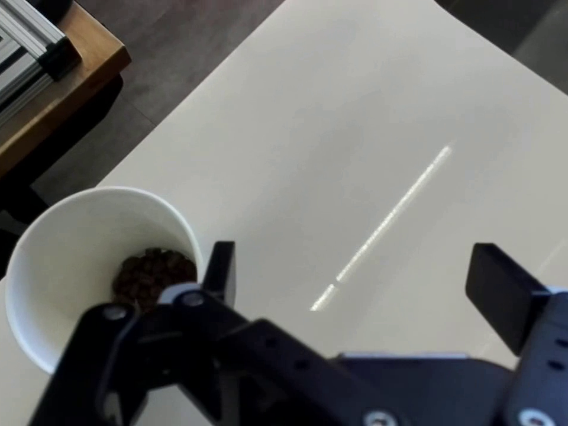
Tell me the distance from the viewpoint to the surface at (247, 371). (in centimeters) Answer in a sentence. The surface at (247, 371) appears at a camera distance of 8.7 cm.
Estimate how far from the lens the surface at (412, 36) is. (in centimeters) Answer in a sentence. Relative to the camera, the surface at (412, 36) sits at a depth of 36.2 cm.
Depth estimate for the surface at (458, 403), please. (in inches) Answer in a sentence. Measured from the camera, the surface at (458, 403) is 3.3 in away.
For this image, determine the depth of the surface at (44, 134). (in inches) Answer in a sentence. The surface at (44, 134) sits 17.2 in from the camera.
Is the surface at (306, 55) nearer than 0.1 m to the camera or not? nope
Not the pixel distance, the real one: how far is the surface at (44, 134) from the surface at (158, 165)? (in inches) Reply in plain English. Straight-line distance, the surface at (44, 134) to the surface at (158, 165): 7.7 in.
